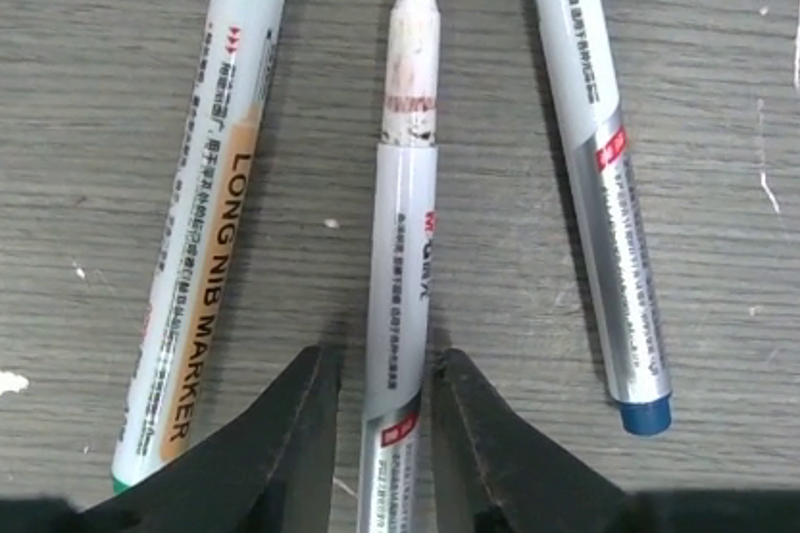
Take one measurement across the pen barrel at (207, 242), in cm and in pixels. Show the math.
Physical size ≈ 1.1 cm
Edge pixels: (164, 234), (234, 248)
Apparent size = √((234 − 164)² + (248 − 234)²) = 71 px
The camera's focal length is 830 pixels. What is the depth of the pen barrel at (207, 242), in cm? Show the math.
Distance = focal length × physical size / apparent size = 830 × 1.1 / 71 = 12.9 cm
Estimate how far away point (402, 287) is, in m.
0.137
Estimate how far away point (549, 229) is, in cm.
14.6
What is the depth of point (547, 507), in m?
0.078
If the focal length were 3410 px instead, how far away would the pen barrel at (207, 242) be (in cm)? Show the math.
Distance = focal length × physical size / apparent size = 3410 × 1.1 / 71 = 52.8 cm
